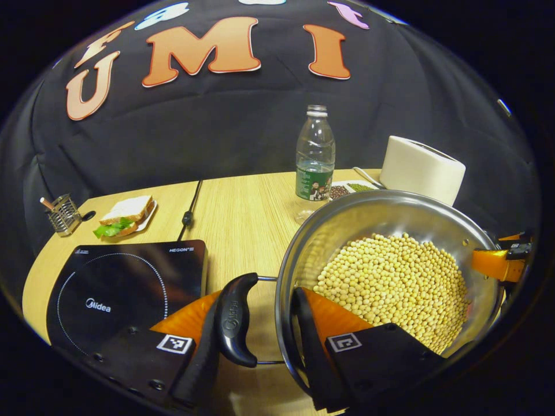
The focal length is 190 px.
Question: Going by depth from the camera, is the induction cooktop at (124, 289) the nearer one relative to the counter at (240, 225)?
Answer: Yes

Question: Going by depth from the camera, is point (166, 133) the nearer one relative to point (296, 264)?
Answer: No

Question: Going by depth from the camera, is point (303, 192) the nearer one relative to point (318, 107)?
Answer: No

Question: Going by depth from the camera, is point (330, 138) the nearer one relative to point (360, 123)?
Answer: Yes

Question: Is the camera more than 44 centimetres away from point (319, 128)?
Answer: No

Question: Estimate how far the counter at (240, 225) lies from point (360, 123) in the physical scene. Measure in centimetres. Number only.
Answer: 54.9

